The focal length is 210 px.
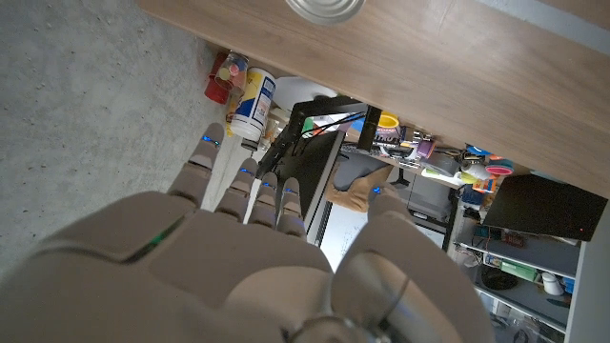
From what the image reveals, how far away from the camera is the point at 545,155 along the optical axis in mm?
409

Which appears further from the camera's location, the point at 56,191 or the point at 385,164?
the point at 385,164

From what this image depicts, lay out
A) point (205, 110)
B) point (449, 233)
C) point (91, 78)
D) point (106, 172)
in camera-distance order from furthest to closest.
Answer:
point (449, 233), point (205, 110), point (106, 172), point (91, 78)

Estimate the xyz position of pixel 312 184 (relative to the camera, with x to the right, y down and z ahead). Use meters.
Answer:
(0.034, 0.022, 0.640)

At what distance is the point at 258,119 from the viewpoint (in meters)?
0.710

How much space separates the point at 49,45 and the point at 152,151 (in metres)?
0.320

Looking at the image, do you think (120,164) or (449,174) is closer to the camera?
(120,164)

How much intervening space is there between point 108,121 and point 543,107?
73.8 cm

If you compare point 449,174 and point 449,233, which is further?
point 449,233

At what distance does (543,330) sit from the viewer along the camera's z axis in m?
1.429

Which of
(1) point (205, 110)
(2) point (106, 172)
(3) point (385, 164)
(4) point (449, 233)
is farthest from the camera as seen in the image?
(4) point (449, 233)

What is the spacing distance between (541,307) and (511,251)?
15.80 inches

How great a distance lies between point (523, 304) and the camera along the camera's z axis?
165.4 centimetres

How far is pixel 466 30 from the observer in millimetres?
235

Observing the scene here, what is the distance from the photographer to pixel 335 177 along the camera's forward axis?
69.13 inches

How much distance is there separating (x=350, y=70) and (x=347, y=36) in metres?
0.068

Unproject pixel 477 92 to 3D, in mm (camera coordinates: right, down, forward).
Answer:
(265, -116, 316)

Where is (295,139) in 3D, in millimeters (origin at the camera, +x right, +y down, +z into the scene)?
(-15, -106, 658)

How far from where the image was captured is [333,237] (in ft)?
6.242

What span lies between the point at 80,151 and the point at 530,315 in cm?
243.4

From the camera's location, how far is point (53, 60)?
0.302 meters

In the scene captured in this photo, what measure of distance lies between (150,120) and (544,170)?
929mm

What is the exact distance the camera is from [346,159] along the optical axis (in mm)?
1539
